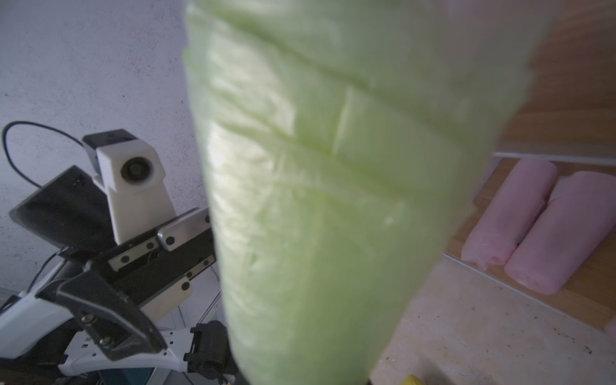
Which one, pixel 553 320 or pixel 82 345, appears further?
pixel 82 345

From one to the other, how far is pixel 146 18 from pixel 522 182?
0.74 m

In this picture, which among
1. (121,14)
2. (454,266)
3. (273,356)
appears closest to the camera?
(273,356)

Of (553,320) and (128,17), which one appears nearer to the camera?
(553,320)

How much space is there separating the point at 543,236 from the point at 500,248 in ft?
0.13

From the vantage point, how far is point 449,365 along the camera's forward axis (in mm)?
274

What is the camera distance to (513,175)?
285 millimetres

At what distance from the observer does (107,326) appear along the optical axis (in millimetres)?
155

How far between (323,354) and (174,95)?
2.115 ft

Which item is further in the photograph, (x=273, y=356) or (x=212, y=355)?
(x=212, y=355)

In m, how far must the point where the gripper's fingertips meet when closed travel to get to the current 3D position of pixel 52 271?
0.28

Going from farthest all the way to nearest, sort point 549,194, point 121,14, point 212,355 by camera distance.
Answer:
1. point 121,14
2. point 212,355
3. point 549,194

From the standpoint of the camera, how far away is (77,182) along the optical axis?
191 mm

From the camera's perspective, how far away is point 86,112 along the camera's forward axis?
0.48 m

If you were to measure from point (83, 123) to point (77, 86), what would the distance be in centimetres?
7.0

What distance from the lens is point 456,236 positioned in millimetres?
334

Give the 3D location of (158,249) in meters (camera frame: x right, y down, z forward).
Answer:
(-0.124, 0.036, 0.185)

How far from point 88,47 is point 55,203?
0.47 meters

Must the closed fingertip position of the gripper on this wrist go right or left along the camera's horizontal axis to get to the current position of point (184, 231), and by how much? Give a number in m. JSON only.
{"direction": "left", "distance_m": 0.107}

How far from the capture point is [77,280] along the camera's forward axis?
14.3cm

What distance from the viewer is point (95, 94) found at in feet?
1.55

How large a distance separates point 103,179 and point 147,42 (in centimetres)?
50.9

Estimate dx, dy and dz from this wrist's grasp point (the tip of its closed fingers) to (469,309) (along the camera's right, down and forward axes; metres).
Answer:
(0.221, 0.080, 0.193)

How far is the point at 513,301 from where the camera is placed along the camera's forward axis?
0.867 feet

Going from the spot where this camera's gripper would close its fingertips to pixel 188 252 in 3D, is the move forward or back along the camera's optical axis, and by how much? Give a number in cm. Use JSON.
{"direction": "forward", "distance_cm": 10.4}

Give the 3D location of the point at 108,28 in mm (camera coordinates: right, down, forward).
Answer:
(-411, -346, 454)

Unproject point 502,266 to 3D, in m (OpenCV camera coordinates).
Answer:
(0.249, 0.073, 0.270)
